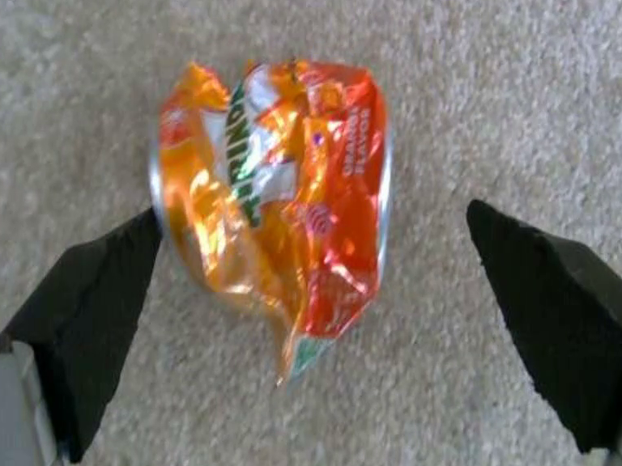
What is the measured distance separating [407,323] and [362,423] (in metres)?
0.04

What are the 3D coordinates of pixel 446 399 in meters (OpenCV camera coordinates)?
(0.063, 0.058, 0.188)

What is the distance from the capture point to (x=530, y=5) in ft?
0.67

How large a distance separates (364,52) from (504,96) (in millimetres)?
73

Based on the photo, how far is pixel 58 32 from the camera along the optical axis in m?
0.16

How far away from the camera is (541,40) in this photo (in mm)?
205

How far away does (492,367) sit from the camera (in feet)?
0.63

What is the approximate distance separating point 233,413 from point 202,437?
0.049 feet

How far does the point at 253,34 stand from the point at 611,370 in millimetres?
154

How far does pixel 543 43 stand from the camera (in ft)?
0.67

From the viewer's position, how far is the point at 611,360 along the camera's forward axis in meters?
0.08

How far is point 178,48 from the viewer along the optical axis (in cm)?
16.8

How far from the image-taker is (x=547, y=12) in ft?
0.68

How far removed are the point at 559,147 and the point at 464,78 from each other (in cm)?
5.7

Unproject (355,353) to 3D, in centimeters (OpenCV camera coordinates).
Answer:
(2.0, 4.1, 18.2)

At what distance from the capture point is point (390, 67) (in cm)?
18.6

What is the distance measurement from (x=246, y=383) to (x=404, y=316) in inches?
2.99

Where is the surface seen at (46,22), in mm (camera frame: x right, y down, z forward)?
(-113, -68, 158)
